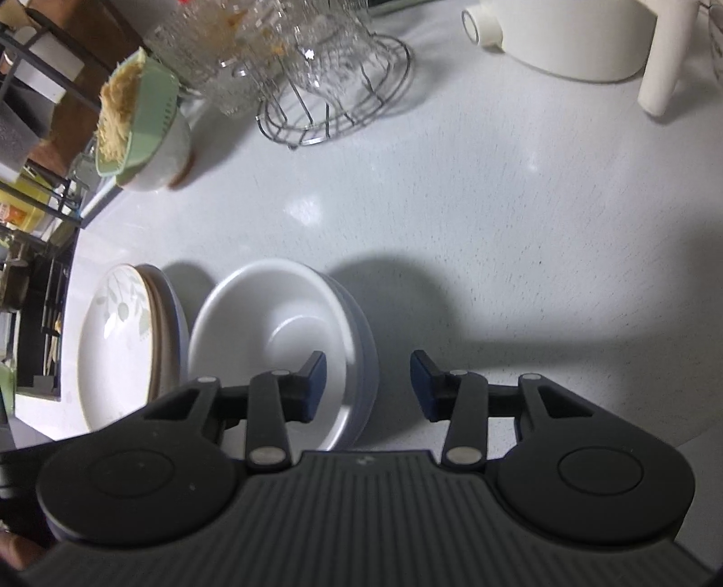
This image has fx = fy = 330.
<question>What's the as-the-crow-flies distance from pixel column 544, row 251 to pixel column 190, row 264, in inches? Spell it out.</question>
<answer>Twelve inches</answer>
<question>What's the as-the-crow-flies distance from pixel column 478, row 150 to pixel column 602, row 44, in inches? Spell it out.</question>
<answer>Five inches</answer>
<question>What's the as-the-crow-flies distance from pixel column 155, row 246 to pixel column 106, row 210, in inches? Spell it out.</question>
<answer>Nine inches</answer>
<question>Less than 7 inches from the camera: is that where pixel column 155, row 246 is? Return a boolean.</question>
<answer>False</answer>
